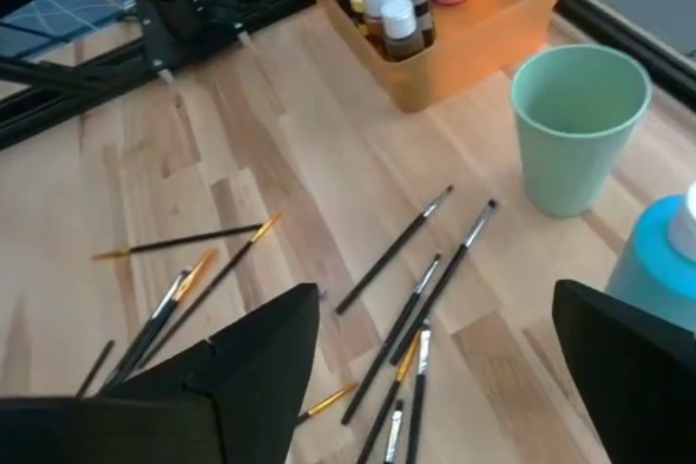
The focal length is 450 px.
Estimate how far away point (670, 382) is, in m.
0.067
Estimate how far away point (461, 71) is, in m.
0.424
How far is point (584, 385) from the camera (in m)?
0.092
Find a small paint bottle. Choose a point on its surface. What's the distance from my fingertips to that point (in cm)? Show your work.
Where the fingertips would meet: at (443, 296), depth: about 10.9 cm
Small paint bottle: at (403, 39), depth: about 37.8 cm
Ahead = object depth - fingertip depth = 37.8 - 10.9 = 26.9 cm
Right of the fingertips: about -0.8 cm
Down from the fingertips: about -17.1 cm
Straight-line distance = sqrt(ahead^2 + right^2 + down^2) = sqrt(26.9^2 + (-0.8)^2 + (-17.1)^2) = 31.9 cm
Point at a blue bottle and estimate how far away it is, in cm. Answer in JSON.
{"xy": [692, 266], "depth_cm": 17.3}
